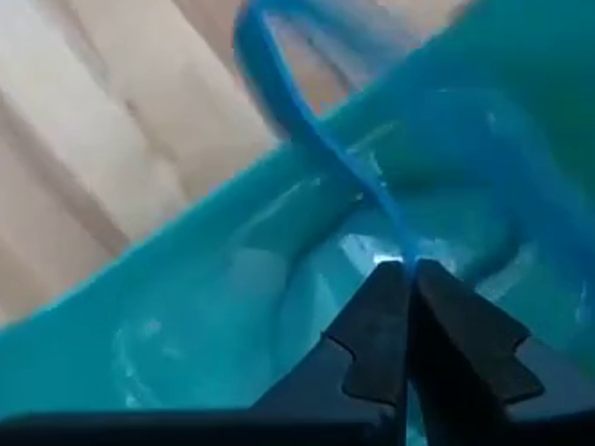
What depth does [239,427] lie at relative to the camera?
3.6cm

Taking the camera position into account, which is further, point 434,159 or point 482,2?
point 434,159

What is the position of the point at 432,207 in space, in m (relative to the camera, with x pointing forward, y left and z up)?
(0.280, -0.066, 0.008)

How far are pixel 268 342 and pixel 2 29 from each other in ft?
0.631

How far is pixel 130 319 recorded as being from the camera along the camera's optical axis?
291 mm

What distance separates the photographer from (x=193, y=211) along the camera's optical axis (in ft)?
0.699

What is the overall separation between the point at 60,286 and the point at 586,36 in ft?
0.837

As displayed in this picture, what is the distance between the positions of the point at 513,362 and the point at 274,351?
0.773 ft

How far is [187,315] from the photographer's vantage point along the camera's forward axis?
0.292m

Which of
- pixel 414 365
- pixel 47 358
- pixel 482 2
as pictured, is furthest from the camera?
pixel 47 358

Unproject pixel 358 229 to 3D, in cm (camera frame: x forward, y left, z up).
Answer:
(28.3, -3.1, -0.3)

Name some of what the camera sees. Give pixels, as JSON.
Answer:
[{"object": "blue band", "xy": [293, 105]}]

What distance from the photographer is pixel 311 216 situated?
285 mm

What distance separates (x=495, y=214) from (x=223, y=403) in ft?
0.532

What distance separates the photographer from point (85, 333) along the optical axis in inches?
10.47

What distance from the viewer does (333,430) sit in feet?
0.116

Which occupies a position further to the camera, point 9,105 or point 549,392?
point 9,105

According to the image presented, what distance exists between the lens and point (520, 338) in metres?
0.071
